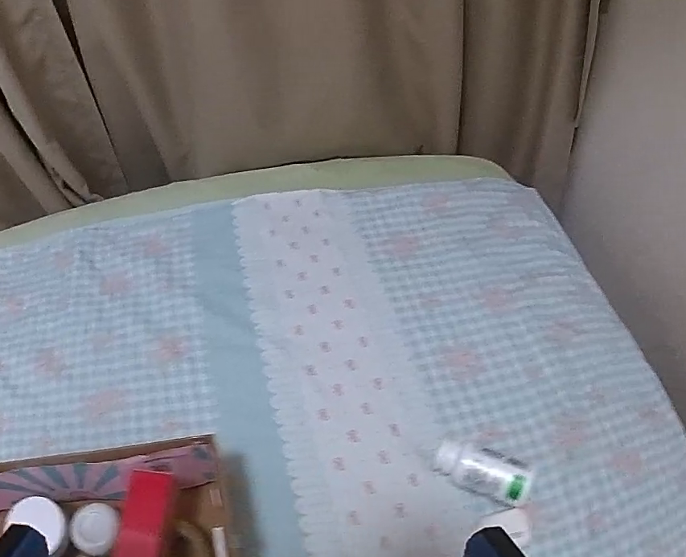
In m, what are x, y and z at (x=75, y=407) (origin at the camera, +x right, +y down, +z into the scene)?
(-0.318, 0.146, 0.510)

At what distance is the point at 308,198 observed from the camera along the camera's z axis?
778mm

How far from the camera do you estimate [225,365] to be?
1.844ft

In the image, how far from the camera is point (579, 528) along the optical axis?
435mm

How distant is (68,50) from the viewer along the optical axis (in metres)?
0.67

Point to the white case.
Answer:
[514, 526]

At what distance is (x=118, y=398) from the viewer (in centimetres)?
52.3

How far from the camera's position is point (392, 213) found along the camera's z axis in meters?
0.76

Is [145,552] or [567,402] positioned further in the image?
[567,402]

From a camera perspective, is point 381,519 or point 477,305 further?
point 477,305

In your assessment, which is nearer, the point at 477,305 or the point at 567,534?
the point at 567,534

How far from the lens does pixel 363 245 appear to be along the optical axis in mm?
709

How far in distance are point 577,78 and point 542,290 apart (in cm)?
42.9

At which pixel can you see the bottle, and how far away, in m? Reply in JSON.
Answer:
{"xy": [483, 469], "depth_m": 0.445}

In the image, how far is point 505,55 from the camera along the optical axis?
0.81 meters

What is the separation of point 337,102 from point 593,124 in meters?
0.48

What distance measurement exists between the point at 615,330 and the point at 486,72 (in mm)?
503

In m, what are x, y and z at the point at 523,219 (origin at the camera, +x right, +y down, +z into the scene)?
(0.302, -0.108, 0.780)

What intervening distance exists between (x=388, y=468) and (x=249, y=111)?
586 millimetres
